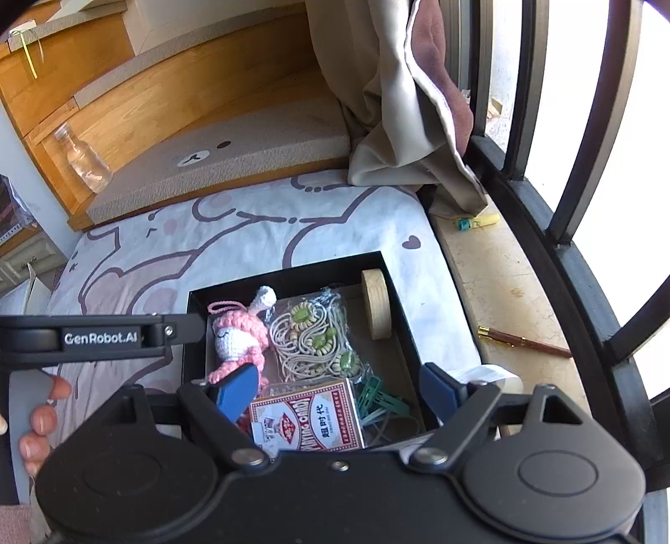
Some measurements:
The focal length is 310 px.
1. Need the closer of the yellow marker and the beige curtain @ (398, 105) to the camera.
That would be the beige curtain.
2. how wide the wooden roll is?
Somewhere near 2.2 centimetres.
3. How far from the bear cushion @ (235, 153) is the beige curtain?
My estimate is 28.0 centimetres.
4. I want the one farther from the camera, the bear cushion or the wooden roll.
The bear cushion is deeper.
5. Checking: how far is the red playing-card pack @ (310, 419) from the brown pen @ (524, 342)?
Around 27.5 centimetres, point to point.
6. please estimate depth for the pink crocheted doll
27.1 centimetres or so.
